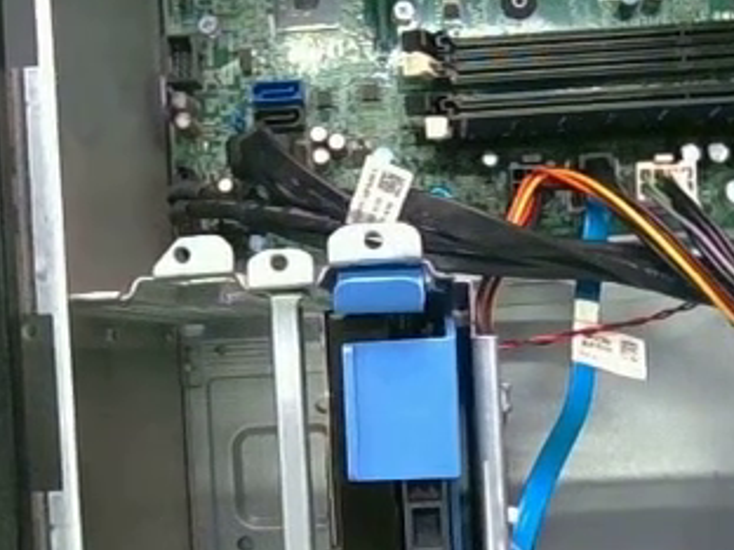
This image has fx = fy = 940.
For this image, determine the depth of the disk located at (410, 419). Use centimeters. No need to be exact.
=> About 17 centimeters from the camera.
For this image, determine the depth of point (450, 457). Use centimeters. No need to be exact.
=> About 17 centimeters from the camera.
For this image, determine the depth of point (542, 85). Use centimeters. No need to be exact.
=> About 31 centimeters from the camera.
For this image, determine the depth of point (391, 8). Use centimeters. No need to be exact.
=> About 32 centimeters from the camera.
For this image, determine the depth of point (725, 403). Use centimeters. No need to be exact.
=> About 32 centimeters from the camera.
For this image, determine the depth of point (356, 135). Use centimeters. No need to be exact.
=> About 32 centimeters from the camera.
